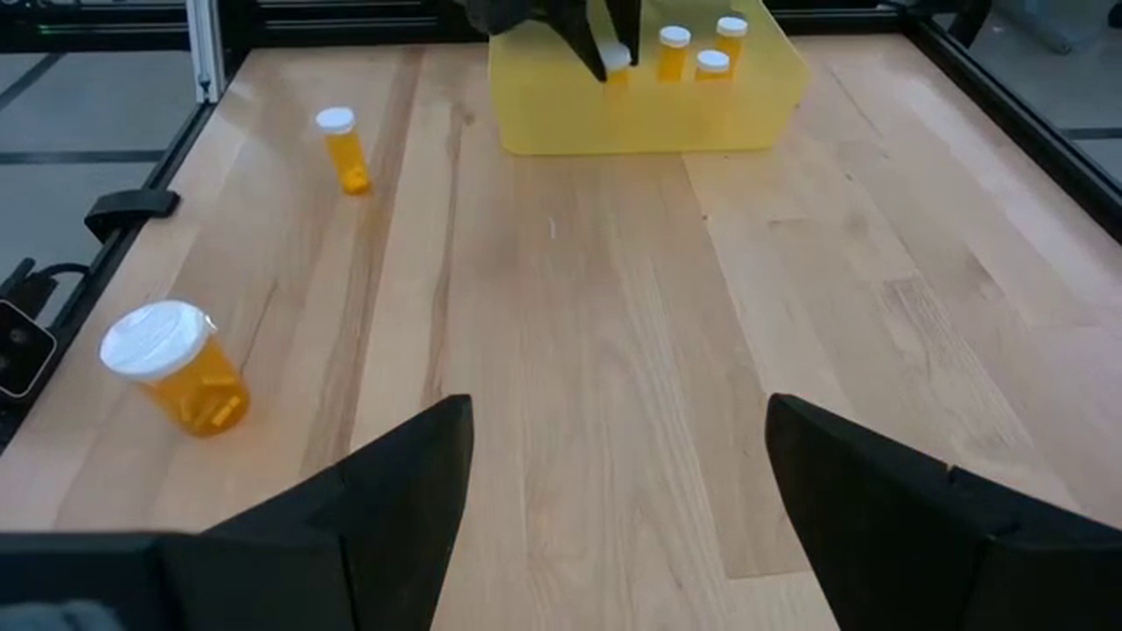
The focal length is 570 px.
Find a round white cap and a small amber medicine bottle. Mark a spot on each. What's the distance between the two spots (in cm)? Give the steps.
Round white cap: at (153, 340), depth: about 26.7 cm
Small amber medicine bottle: at (337, 116), depth: about 40.3 cm
Gap in the image plane: about 15.8 cm
Depth gap = 40.3 - 26.7 = 13.6 cm
Distance = sqrt(gap in the image plane^2 + depth gap^2) = sqrt(15.8^2 + 13.6^2) = 20.8 cm
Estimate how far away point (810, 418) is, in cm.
9.1
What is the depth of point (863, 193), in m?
0.45
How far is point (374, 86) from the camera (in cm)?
55.3
